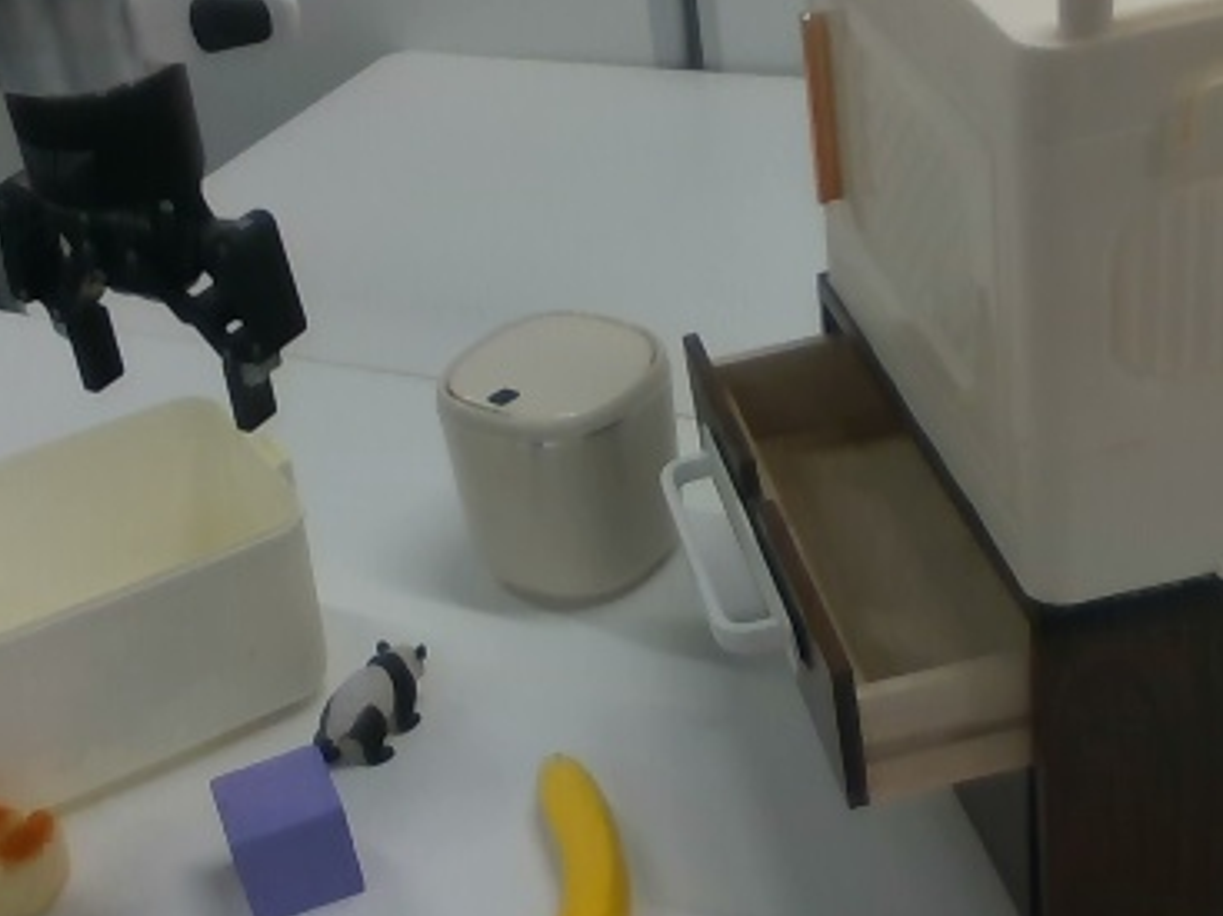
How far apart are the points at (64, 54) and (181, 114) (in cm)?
6.2
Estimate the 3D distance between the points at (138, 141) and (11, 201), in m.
0.10
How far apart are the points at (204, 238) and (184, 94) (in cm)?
6.0
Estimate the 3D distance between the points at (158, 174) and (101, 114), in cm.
3.6
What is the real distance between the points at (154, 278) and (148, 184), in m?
0.05
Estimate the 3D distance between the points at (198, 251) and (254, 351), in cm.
4.8
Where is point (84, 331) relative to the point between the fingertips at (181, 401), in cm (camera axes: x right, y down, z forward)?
-4.4, -3.2, -0.2
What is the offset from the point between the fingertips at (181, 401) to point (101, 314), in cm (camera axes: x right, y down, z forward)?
-3.8, -4.1, 0.5
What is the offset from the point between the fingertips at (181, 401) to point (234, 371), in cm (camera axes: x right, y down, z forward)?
3.4, -1.0, -4.8
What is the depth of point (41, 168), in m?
0.84
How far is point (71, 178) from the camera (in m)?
0.83
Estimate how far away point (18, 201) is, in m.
0.90
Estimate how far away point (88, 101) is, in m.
0.84
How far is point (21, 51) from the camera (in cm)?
79.6
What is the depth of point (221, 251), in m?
0.85
